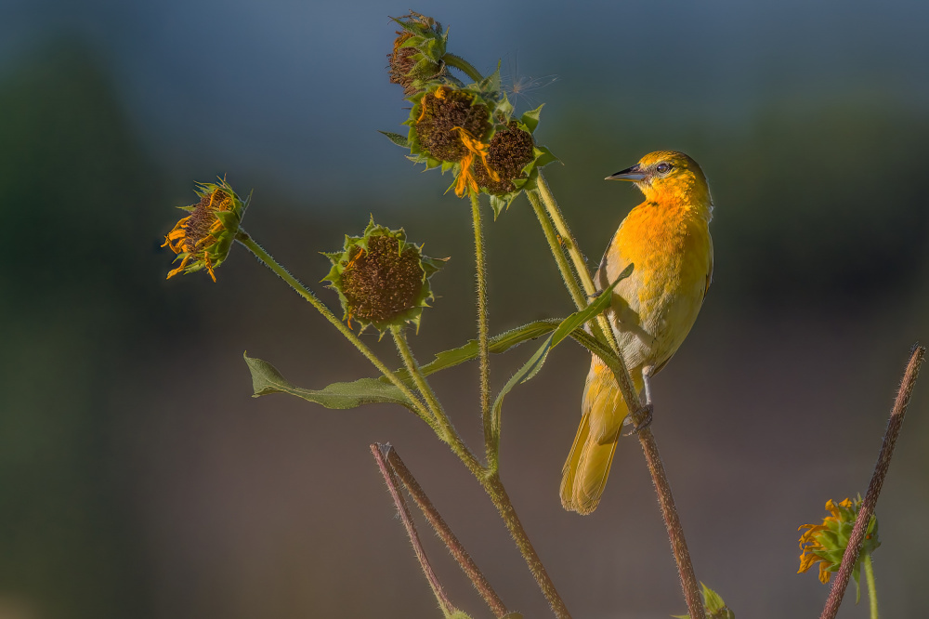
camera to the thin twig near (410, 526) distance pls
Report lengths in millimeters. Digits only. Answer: 469
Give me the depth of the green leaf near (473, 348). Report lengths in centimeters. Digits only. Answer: 49
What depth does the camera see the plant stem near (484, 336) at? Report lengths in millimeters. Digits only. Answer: 438
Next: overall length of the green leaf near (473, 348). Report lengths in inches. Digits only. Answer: 4
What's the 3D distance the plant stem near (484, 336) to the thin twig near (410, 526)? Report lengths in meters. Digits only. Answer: 0.10
